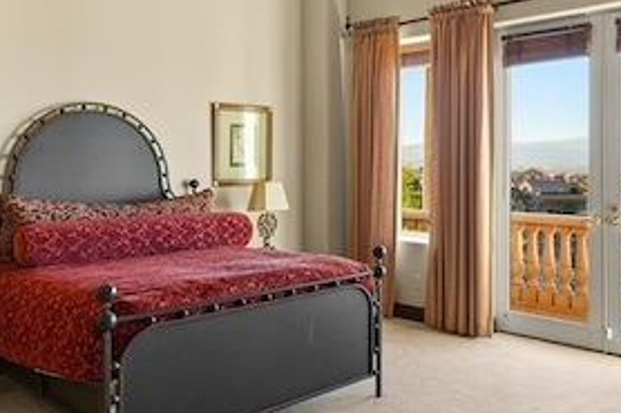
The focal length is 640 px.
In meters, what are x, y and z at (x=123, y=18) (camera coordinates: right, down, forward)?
(-1.35, -1.41, 4.94)

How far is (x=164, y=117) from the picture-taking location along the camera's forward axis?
5.20 metres

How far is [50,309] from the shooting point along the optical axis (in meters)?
3.16

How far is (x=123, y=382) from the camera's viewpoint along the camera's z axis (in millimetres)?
2775

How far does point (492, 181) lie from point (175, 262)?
2377 mm

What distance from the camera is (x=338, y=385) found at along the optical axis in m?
3.53

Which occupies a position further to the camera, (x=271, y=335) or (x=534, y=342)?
(x=534, y=342)

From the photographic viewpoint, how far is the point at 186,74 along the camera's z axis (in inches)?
209

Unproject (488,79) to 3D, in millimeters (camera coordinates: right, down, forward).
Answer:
(1371, -977, 4698)

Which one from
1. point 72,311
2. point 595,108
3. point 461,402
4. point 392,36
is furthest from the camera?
point 392,36

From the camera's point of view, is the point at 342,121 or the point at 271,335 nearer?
the point at 271,335

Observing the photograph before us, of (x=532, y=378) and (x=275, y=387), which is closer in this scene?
(x=275, y=387)

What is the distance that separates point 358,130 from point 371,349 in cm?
250

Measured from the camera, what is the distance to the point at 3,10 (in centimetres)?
441

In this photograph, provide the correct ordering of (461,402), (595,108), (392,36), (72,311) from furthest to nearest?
(392,36)
(595,108)
(461,402)
(72,311)

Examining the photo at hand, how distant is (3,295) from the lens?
3605mm

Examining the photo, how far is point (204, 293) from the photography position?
3035mm

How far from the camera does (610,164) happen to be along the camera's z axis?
416 cm

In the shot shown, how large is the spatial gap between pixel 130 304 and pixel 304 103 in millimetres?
3609

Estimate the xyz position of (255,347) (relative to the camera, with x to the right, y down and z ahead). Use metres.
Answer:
(-0.24, 0.66, 3.17)

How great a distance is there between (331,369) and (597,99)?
2586 millimetres

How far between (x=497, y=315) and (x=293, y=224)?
6.86 ft

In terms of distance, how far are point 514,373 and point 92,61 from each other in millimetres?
3640
